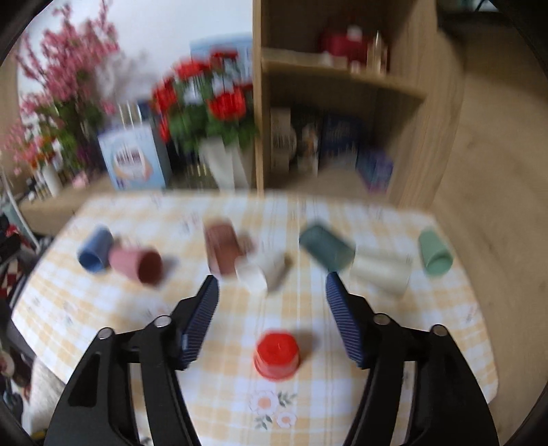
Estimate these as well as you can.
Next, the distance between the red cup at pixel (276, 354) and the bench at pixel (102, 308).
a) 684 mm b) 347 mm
b) 347 mm
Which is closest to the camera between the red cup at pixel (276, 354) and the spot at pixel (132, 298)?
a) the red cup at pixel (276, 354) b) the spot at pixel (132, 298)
a) the red cup at pixel (276, 354)
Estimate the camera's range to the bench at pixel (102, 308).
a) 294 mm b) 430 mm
a) 294 mm
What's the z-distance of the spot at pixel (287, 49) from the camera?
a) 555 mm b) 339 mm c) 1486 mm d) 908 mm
a) 555 mm
